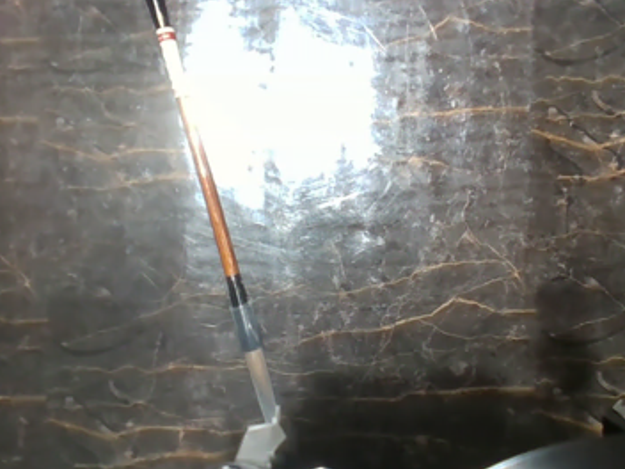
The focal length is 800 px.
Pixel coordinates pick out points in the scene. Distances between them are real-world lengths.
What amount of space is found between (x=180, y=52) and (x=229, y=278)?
0.121 metres

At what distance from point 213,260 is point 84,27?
139mm

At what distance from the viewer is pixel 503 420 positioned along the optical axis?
1.396 feet

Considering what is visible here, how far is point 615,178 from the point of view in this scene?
0.424 m

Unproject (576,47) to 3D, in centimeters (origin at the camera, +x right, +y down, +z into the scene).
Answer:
(13.8, -9.8, 42.3)

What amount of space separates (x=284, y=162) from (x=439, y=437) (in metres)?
0.167

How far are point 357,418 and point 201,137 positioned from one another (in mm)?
170

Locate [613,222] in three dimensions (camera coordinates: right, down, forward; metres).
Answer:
(0.158, -0.006, 0.424)

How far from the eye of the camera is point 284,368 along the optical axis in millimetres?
424

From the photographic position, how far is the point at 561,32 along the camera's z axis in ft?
1.388

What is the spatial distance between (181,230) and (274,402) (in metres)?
0.103

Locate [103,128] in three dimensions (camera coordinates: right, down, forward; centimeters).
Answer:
(-11.0, -5.5, 42.2)

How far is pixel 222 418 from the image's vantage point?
42.5cm

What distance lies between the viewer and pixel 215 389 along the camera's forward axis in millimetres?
424

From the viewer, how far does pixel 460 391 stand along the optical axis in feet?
1.395

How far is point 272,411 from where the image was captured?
0.424m

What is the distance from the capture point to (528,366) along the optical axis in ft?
1.395

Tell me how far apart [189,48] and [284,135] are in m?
0.068
